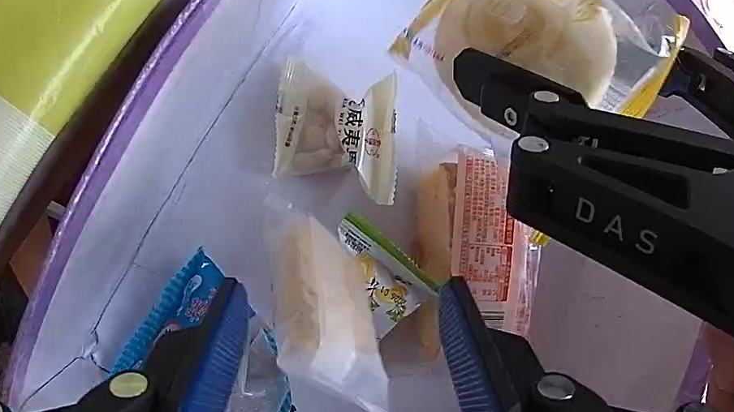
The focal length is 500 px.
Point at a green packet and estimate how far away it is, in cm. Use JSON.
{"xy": [398, 285], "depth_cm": 23.0}
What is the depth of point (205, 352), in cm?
8.7
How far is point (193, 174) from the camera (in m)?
0.24
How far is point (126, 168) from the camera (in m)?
0.15
